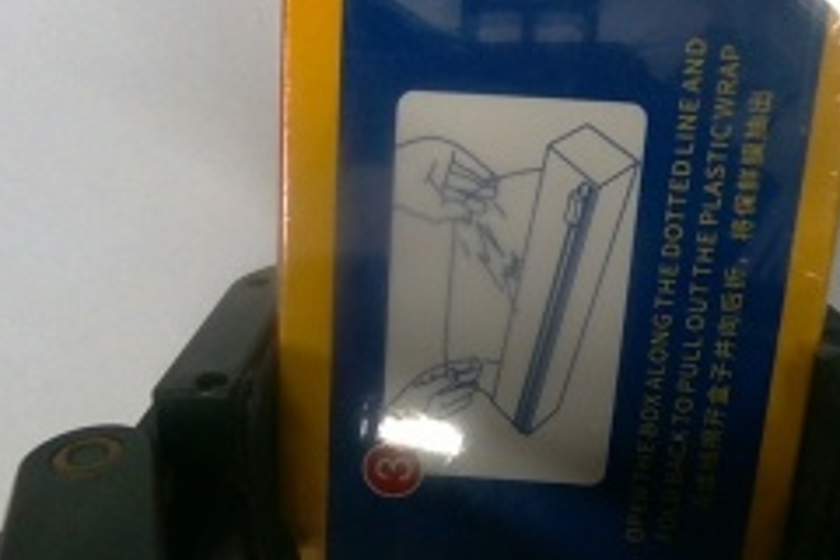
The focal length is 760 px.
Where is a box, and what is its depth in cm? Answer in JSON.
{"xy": [575, 29], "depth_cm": 7.0}
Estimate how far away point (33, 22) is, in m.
0.123
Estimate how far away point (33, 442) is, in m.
0.140
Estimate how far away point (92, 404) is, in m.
0.137
